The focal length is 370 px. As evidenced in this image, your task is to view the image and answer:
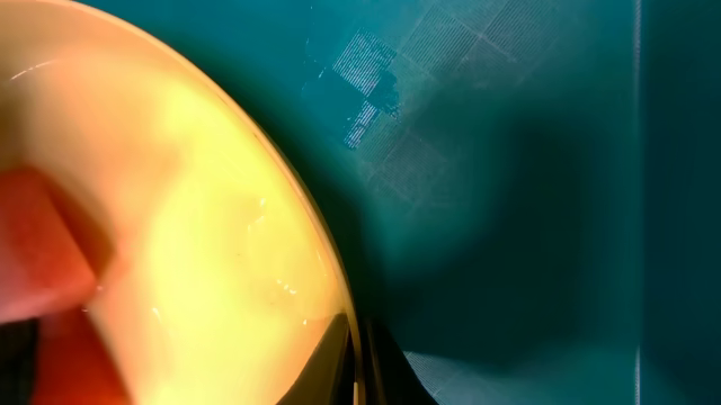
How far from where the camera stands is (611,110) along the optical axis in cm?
7.5

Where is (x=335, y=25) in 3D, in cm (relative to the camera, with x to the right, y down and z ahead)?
(-0.5, -4.2, 8.7)

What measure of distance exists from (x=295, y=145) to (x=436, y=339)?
0.204 ft

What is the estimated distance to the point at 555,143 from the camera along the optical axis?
0.079 m

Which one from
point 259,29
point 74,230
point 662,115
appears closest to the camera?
point 662,115

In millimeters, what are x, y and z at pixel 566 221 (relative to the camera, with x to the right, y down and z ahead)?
(47, 4, 81)

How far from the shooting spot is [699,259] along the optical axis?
0.073 meters

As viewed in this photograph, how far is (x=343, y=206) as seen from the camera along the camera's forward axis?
0.095 m

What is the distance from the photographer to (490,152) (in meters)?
0.083

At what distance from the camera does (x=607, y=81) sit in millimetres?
74

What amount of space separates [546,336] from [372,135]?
6.4cm

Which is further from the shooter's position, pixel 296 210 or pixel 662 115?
pixel 296 210

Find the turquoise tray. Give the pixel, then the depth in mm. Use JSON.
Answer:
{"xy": [530, 226], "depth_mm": 83}

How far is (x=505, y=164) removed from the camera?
8.2 centimetres

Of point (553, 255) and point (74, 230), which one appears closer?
point (553, 255)

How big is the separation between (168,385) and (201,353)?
0.068 feet

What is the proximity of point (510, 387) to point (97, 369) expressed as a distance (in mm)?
133

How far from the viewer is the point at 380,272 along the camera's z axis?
0.095 m

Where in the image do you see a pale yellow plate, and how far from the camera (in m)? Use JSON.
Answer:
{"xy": [170, 214], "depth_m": 0.108}

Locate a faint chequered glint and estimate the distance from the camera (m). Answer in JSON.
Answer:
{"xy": [366, 68], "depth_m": 0.086}
